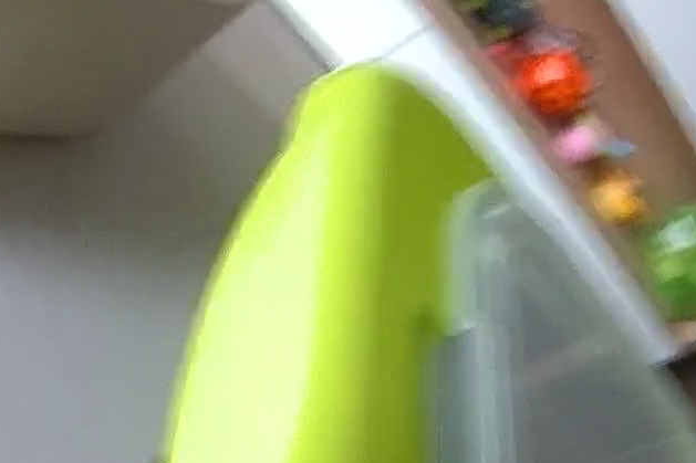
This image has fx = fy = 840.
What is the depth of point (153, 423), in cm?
29.4
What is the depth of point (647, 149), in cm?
207.4
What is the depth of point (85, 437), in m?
0.26
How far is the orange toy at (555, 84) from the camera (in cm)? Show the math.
Physical size ≈ 16.7 cm
Edge pixels: (535, 52), (574, 115)
Apparent size = √((574 - 535)² + (115 - 52)²) = 74 px
Depth = focal length × physical size / apparent size = 840 × 16.7 / 74 = 189.6 cm
